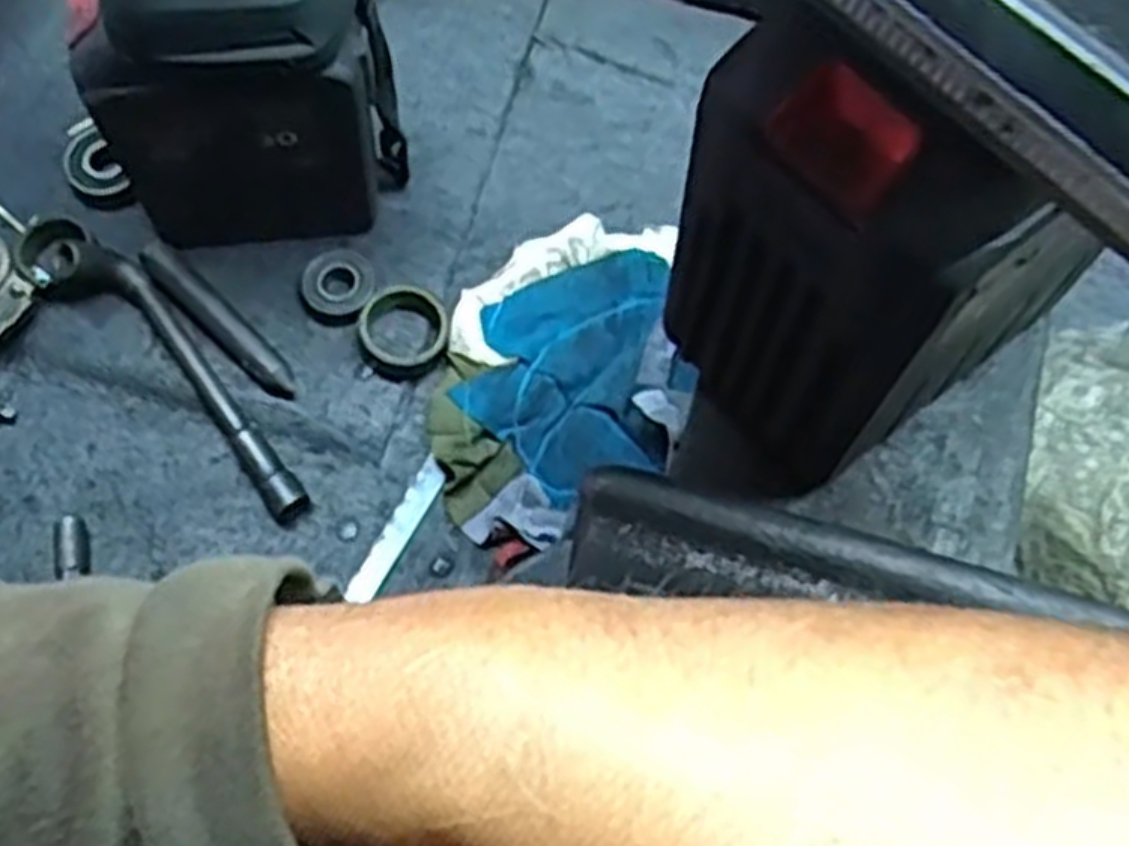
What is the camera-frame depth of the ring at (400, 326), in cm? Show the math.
Edge pixels: (400, 283), (400, 381)
Physical span across the view ≈ 4.4 cm
Span in pixels = 381 − 283 = 98 px
Focal length ≈ 1170 px
Depth = focal length × physical span / span in pixels = 1170 × 4.4 / 98 = 52.5 cm
